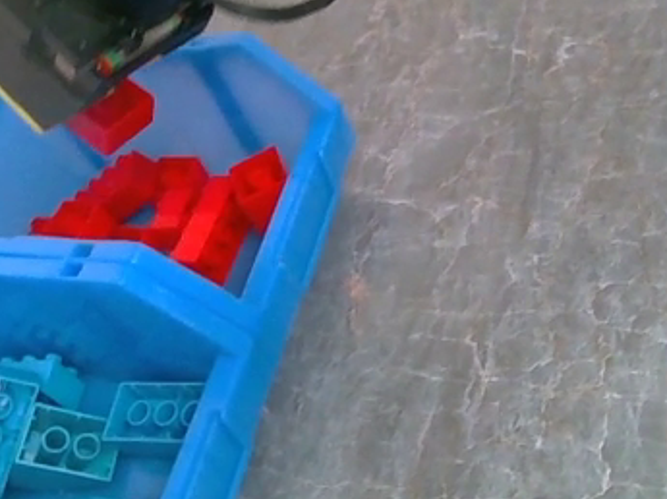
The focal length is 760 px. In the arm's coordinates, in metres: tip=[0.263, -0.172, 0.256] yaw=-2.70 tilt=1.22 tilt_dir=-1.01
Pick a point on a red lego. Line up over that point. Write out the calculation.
Red lego: at (122, 113)
Spot straight below the gripper: below the picture
Offset right in the picture ≈ -0.138 m
Offset up in the picture ≈ 0.222 m
Picture right, in the arm's axes = (cos(yaw), sin(yaw)) = (cos(-2.70), sin(-2.70)) = (-0.904, -0.427)
Picture up, in the arm's axes = (-sin(yaw), cos(yaw)) = (0.427, -0.904)
Move = offset right · picture right + offset up · picture up = -0.138 · (-0.904, -0.427) + 0.222 · (0.427, -0.904) = (0.220, -0.142) m
Target = tip + move = (0.263, -0.172) + (0.220, -0.142) = (0.483, -0.314) m
Distance to move = √(0.220² + (-0.142)²) = 0.262 m
Lined up before moving (within 0.02 m)? 0.262 ≥ 0.02, so no
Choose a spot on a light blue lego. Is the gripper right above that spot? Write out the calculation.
Light blue lego: at (153, 412)
Spot straight below the gripper: below the picture
Offset right in the picture ≈ -0.174 m
Offset up in the picture ≈ 0.139 m
Picture right, in the arm's axes = (cos(yaw), sin(yaw)) = (cos(-2.70), sin(-2.70)) = (-0.904, -0.427)
Picture up, in the arm's axes = (-sin(yaw), cos(yaw)) = (0.427, -0.904)
Move = offset right · picture right + offset up · picture up = -0.174 · (-0.904, -0.427) + 0.139 · (0.427, -0.904) = (0.217, -0.051) m
Target = tip + move = (0.263, -0.172) + (0.217, -0.051) = (0.480, -0.223) m
Distance to move = √(0.217² + (-0.051)²) = 0.223 m
Lined up (within 0.02 m)? 0.223 ≥ 0.02, so no
